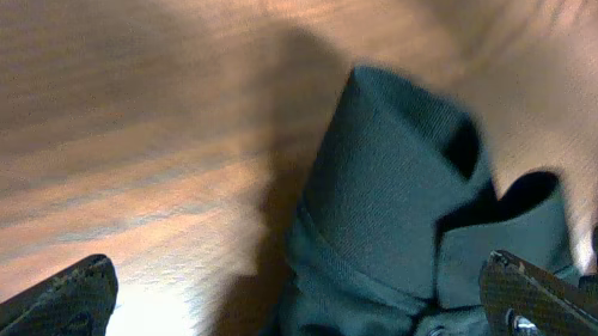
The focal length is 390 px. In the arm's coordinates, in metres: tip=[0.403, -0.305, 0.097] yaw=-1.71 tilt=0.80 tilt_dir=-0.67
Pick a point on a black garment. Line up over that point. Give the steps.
Black garment: at (404, 221)
Spot straight below the gripper: (197, 246)
Error right in the picture: about 0.062 m
Error up in the picture: about 0.013 m
Picture right, in the arm's axes = (cos(yaw), sin(yaw)) = (cos(-1.71), sin(-1.71)) = (-0.139, -0.990)
Picture up, in the arm's axes = (-sin(yaw), cos(yaw)) = (0.990, -0.139)
Move = error right * picture right + error up * picture up = 0.062 * (-0.139, -0.990) + 0.013 * (0.990, -0.139) = (0.004, -0.063) m
Target = tip + move = (0.403, -0.305) + (0.004, -0.063) = (0.407, -0.368) m
Length of the move = sqrt(0.004^2 + (-0.063)^2) = 0.063 m
Lined up already (within 0.02 m)? 0.063 >= 0.02, so no
